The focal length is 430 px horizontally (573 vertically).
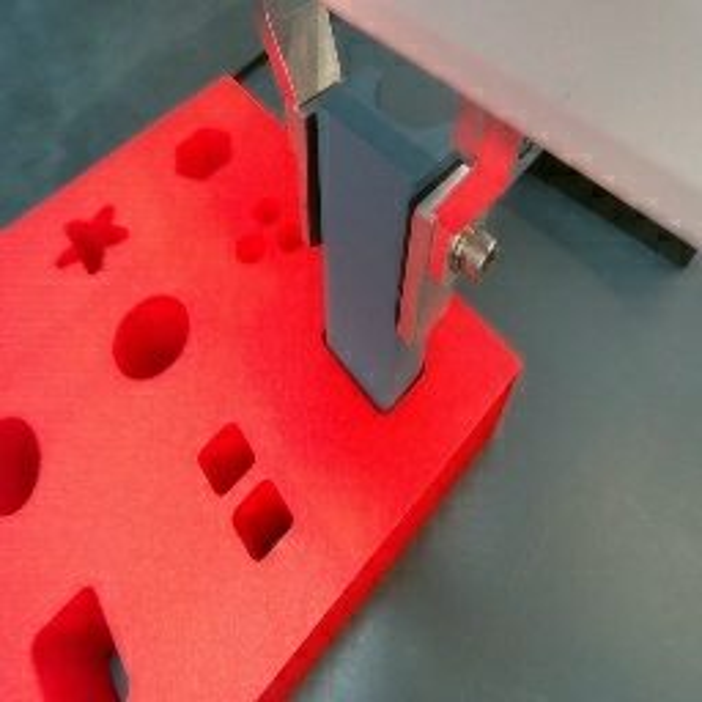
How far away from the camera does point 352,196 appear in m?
0.12

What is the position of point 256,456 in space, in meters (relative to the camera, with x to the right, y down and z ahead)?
(-0.034, 0.031, 0.171)

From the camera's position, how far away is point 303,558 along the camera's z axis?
154 mm

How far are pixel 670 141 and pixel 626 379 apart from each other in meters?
0.20

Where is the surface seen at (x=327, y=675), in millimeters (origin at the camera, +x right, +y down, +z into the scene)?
(-7, 104, 183)

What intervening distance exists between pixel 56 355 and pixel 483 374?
0.633ft

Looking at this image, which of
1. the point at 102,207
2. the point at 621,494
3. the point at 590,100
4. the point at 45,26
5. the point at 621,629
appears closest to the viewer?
the point at 590,100

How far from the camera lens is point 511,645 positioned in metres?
0.18

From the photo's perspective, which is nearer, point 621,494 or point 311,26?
point 311,26

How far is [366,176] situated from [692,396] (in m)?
0.21

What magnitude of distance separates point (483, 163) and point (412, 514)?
0.359 feet

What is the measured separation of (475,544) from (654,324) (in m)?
0.14

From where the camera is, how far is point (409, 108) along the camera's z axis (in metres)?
0.33

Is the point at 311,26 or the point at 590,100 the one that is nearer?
the point at 590,100

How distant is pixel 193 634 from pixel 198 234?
143 millimetres

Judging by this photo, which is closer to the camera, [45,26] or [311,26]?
[311,26]

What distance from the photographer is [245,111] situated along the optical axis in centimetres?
26.0

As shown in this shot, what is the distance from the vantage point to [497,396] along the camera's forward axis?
6.86 inches

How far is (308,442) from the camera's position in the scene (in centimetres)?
17.2

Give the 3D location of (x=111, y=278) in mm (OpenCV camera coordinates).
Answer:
(-117, -28, 214)

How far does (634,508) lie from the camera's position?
20.1cm

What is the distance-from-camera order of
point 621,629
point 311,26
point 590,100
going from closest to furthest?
point 590,100
point 311,26
point 621,629

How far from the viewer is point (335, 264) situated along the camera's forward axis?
148 mm
